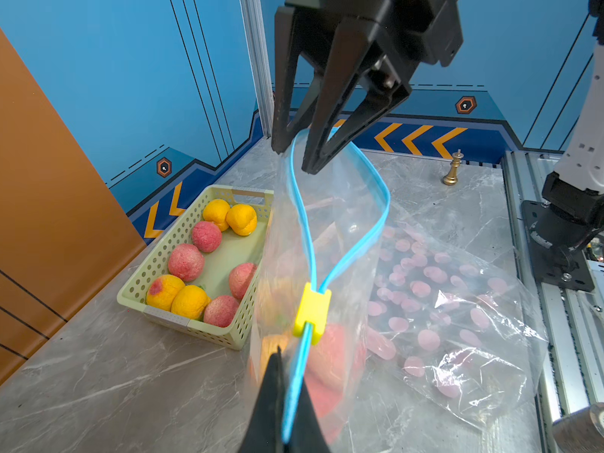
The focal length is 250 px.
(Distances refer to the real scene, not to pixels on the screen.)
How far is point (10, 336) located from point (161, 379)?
284mm

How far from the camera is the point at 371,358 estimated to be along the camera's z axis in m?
0.381

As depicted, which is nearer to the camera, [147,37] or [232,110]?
[147,37]

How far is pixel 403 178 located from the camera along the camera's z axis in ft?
2.201

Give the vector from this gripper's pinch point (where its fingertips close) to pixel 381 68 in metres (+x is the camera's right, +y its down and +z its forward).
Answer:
(0.052, -0.134, 0.052)

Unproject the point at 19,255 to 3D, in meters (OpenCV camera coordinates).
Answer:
(-0.467, 0.045, 0.388)

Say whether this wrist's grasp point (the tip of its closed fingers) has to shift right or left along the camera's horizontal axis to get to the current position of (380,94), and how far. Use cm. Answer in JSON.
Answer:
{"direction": "right", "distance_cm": 5.7}

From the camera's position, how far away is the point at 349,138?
0.582 ft

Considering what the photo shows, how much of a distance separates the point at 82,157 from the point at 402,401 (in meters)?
0.637

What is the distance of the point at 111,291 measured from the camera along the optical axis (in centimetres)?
49.2

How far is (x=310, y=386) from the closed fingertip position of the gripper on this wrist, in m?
0.021

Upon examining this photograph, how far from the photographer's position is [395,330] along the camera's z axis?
40.3cm

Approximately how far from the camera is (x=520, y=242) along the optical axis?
50.2 cm

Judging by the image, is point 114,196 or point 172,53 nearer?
point 114,196

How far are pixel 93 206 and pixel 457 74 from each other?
2.901 feet

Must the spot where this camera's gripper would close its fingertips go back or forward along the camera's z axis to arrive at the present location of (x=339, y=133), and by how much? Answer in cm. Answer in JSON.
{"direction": "forward", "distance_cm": 7.9}

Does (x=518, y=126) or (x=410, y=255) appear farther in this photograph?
(x=518, y=126)

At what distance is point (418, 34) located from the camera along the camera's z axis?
5.07 inches

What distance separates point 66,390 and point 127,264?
0.253 m

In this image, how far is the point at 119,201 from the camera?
1.707 feet

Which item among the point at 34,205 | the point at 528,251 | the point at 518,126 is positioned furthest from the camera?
the point at 518,126

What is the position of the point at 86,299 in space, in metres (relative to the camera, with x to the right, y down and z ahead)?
(-0.446, 0.141, 0.497)

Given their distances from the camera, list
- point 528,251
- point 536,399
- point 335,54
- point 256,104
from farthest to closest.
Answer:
point 256,104 > point 528,251 > point 536,399 > point 335,54

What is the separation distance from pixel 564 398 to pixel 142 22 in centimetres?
88.2

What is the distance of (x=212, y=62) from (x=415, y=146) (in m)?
0.636

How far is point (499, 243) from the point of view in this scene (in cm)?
50.7

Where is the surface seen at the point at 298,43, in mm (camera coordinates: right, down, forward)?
(-3, -105, 154)
